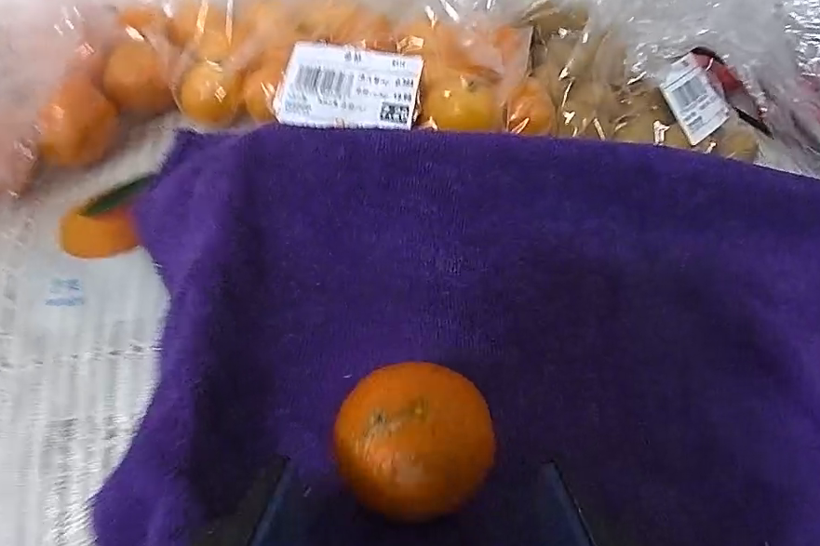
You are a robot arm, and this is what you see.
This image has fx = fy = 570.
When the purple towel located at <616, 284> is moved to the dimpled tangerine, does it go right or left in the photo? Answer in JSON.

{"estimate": "left"}

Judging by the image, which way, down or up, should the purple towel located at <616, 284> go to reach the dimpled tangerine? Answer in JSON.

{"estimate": "down"}

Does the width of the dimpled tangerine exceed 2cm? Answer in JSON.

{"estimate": true}

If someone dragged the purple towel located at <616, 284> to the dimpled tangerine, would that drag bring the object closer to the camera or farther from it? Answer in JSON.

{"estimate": "closer"}

